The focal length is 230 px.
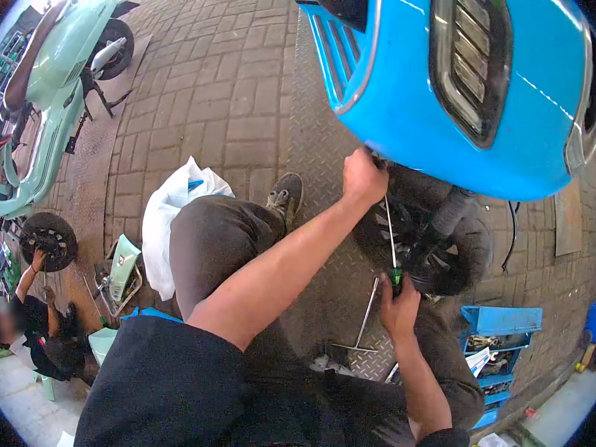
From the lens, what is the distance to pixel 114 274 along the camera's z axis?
0.758 m

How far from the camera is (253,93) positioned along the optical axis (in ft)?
2.721

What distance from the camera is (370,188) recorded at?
34.1 centimetres

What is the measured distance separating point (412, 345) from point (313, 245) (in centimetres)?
29.6

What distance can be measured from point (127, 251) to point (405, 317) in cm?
98.9

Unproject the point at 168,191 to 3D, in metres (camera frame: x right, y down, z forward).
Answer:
(-0.433, -0.104, 0.672)

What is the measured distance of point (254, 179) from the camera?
0.830 meters

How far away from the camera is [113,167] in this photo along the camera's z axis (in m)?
0.848

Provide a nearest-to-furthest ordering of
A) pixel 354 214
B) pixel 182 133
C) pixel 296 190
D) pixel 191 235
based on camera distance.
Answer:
pixel 191 235, pixel 354 214, pixel 296 190, pixel 182 133

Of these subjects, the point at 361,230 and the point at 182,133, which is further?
the point at 182,133

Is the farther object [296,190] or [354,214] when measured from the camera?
[296,190]

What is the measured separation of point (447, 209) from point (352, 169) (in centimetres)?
17.5

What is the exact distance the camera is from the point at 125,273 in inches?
29.83

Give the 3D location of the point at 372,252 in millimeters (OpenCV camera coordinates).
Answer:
(253, 98, 750)

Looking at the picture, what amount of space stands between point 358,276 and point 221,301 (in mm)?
617

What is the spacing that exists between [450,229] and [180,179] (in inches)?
31.90

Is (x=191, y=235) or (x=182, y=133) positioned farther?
(x=182, y=133)

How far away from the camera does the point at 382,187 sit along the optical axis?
35.6 centimetres

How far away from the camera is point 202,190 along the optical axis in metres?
0.798

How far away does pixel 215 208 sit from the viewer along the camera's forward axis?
282mm

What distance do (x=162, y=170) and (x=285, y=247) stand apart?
2.790 feet

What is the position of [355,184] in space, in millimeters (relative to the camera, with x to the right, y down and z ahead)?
(91, -62, 352)

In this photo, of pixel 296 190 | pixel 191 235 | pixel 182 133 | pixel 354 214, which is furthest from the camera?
pixel 182 133
